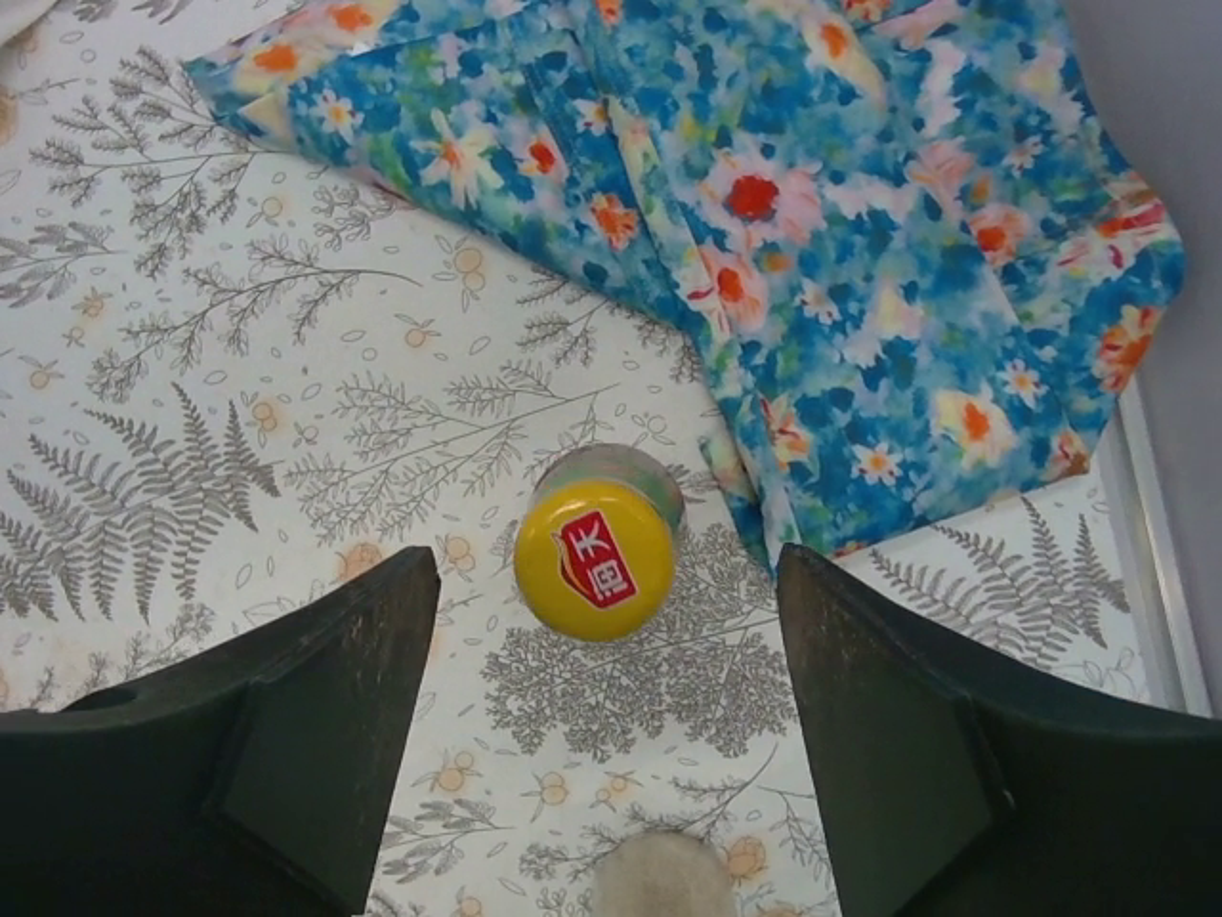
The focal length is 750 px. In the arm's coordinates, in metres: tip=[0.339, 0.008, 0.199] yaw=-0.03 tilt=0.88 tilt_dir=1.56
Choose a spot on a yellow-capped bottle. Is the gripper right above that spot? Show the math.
Yellow-capped bottle: pixel (596, 553)
Going straight down, the gripper lands at: (604, 563)
Offset right in the picture ≈ -0.001 m
Offset up in the picture ≈ 0.003 m
Picture right, in the arm's axes = (cos(yaw), sin(yaw)) = (cos(-0.03), sin(-0.03)) = (1.000, -0.030)
Picture up, in the arm's axes = (-sin(yaw), cos(yaw)) = (0.030, 1.000)
Move = offset right · picture right + offset up · picture up = -0.001 · (1.000, -0.030) + 0.003 · (0.030, 1.000) = (-0.001, 0.003) m
Target = tip + move = (0.339, 0.008) + (-0.001, 0.003) = (0.338, 0.011) m
Length of the move = √((-0.001)² + 0.003²) = 0.003 m
Lined up (within 0.02 m)? 0.003 < 0.02, so yes
